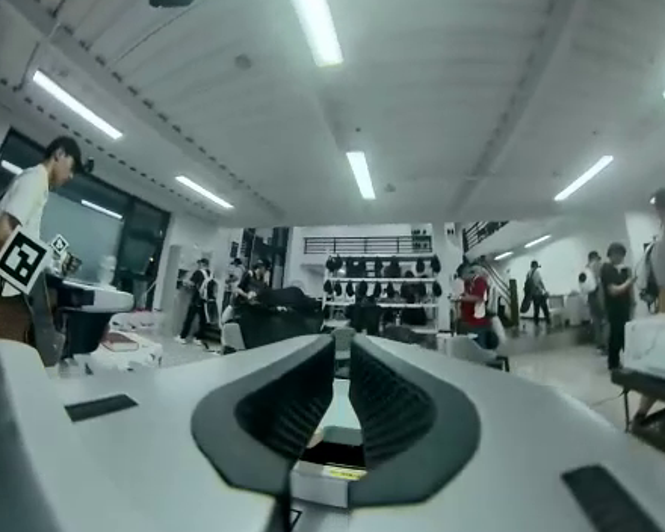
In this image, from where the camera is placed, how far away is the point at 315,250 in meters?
4.247

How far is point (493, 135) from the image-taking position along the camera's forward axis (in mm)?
1952

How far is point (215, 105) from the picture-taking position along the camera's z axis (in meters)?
1.880

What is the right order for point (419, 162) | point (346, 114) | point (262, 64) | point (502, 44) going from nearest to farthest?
point (502, 44)
point (262, 64)
point (346, 114)
point (419, 162)

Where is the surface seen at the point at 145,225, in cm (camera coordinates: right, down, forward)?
(-387.4, -68.6, 401.2)

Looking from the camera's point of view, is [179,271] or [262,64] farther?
[179,271]

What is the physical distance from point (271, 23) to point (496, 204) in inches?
168.61

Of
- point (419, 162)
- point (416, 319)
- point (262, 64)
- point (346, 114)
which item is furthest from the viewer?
point (416, 319)

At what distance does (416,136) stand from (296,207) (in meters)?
2.687

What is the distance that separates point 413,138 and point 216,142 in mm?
2459

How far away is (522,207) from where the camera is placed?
130.87 inches

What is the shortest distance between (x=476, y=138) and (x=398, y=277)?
229.3 centimetres

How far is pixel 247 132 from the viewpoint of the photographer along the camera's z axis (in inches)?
91.80

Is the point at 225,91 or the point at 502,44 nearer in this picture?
the point at 502,44

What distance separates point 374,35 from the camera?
1.126m

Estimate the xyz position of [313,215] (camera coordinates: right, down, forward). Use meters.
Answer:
(-0.365, -0.950, 4.249)

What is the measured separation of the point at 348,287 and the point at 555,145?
3.534m

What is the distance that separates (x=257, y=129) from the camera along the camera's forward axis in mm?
2274

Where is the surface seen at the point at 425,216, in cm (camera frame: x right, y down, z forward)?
(168.1, -85.9, 386.6)

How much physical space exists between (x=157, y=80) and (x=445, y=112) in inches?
113.66

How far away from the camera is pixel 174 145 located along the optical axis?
2391 millimetres

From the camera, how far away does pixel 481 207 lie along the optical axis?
358.4cm

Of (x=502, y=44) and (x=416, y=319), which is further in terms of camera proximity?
(x=416, y=319)
